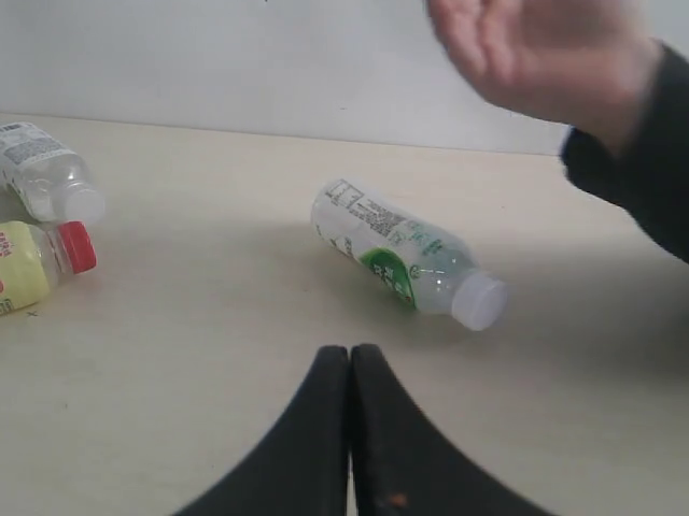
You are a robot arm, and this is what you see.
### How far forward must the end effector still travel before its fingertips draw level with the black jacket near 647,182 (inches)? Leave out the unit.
7.6

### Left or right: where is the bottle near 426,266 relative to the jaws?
right

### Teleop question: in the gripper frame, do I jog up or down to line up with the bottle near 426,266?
down

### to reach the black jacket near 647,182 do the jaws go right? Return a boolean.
true

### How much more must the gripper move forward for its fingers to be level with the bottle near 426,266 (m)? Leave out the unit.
0.226

